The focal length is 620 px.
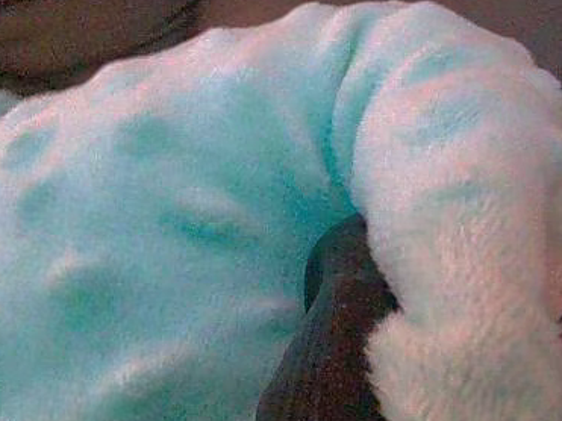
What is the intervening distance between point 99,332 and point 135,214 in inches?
0.76

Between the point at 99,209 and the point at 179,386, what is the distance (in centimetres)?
3.2

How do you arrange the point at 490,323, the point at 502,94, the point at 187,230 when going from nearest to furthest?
the point at 490,323, the point at 502,94, the point at 187,230

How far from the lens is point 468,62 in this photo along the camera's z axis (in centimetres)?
9.4

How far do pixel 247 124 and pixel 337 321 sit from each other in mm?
52

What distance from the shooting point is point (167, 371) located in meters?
0.092

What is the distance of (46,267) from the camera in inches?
3.98

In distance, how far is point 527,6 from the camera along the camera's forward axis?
489mm

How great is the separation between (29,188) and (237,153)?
0.116 ft

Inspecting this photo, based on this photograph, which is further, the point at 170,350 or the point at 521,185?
the point at 170,350

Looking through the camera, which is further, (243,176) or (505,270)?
(243,176)

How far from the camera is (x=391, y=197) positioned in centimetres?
7.0

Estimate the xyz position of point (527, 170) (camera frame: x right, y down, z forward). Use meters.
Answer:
(0.028, -0.005, 0.068)

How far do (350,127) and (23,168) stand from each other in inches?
2.26

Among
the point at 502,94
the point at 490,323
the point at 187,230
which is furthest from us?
the point at 187,230

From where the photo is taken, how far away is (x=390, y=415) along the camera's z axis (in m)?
0.058

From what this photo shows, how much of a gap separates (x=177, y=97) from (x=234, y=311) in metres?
0.039

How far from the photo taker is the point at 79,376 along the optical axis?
0.094 metres

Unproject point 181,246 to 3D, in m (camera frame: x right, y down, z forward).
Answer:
(-0.016, 0.006, 0.102)

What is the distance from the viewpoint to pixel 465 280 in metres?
0.059

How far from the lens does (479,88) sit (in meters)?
0.084

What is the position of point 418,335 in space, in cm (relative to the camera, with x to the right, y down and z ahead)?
(1.3, 1.2, 5.9)

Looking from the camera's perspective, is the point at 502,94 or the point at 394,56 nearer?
the point at 502,94
